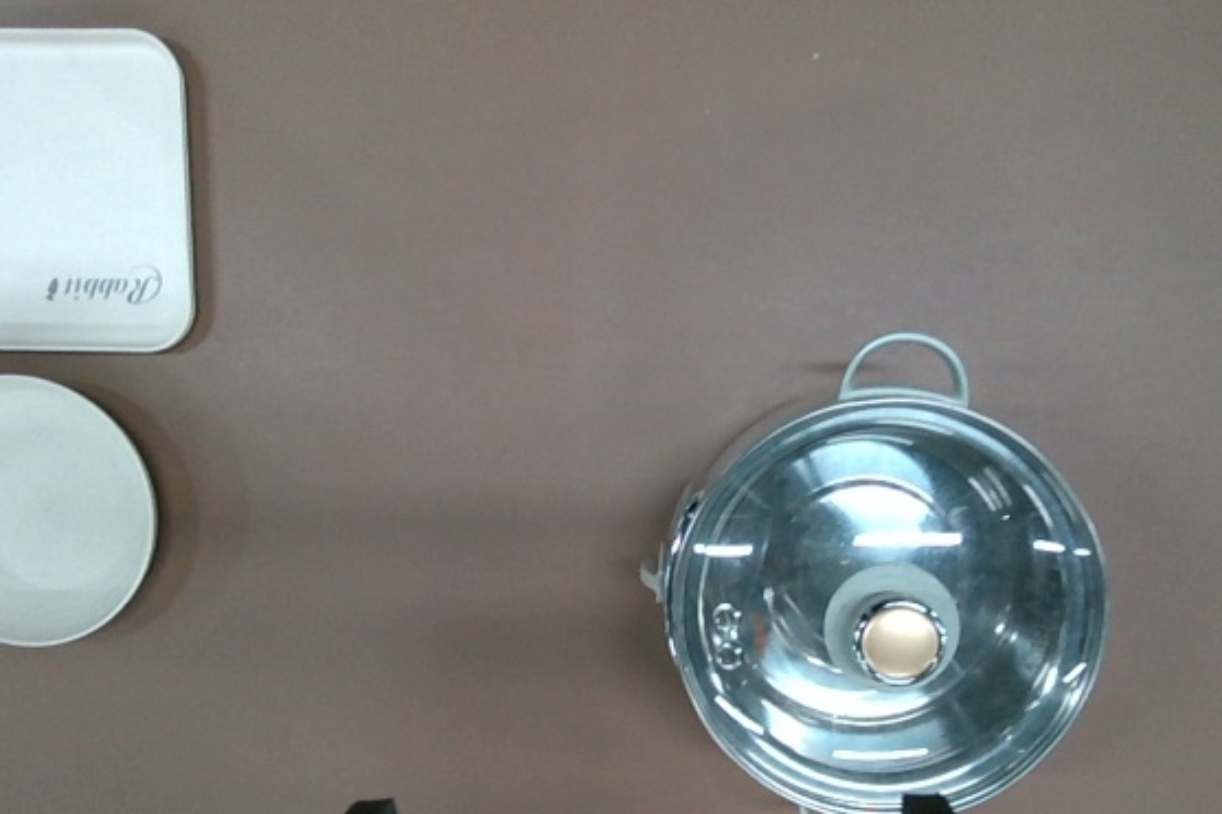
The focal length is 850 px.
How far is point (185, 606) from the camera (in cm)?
63.8
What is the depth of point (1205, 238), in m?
0.565
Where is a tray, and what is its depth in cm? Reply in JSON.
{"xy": [88, 191], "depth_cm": 60.6}
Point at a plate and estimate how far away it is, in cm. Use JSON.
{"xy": [55, 512], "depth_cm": 63.3}
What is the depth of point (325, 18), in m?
0.585
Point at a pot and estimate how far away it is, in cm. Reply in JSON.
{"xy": [891, 630], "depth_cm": 43.7}
